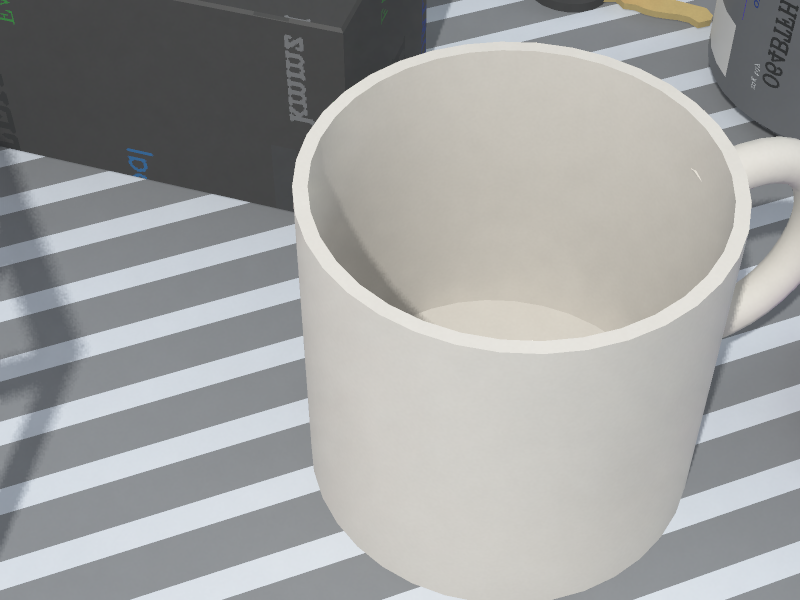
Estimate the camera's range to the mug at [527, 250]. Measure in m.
0.351 metres.

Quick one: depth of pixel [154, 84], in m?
0.374 metres.

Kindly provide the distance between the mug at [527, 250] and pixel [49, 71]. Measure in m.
0.138 metres.

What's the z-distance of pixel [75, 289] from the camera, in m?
0.373 metres.

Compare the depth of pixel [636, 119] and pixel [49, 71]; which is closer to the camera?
Pixel [636, 119].

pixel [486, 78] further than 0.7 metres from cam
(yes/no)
No.

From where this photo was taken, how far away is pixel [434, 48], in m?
0.443 metres.

